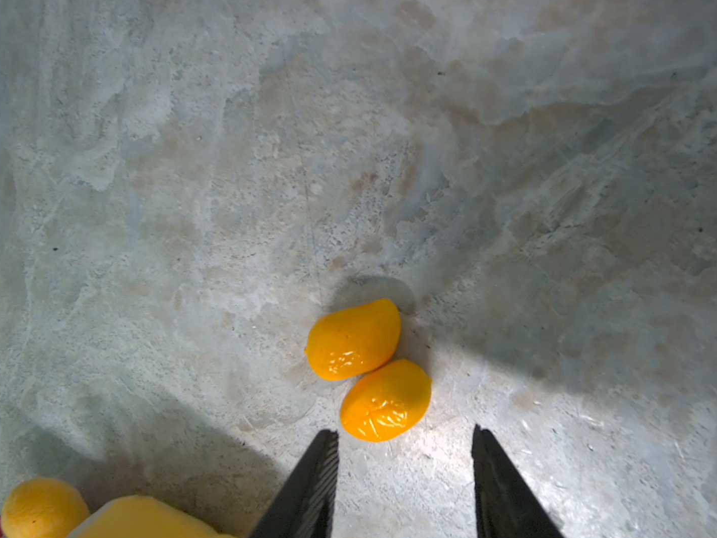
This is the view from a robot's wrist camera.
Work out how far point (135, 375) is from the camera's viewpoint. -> The distance from the camera to point (135, 375) is 8.3 inches.
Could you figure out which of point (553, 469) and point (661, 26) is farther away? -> Seen from the camera, of point (553, 469) and point (661, 26) the further one is point (553, 469).
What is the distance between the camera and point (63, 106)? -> By my estimate, point (63, 106) is 8.5 inches from the camera.
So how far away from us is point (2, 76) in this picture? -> The z-distance from the camera to point (2, 76) is 9.4 inches.
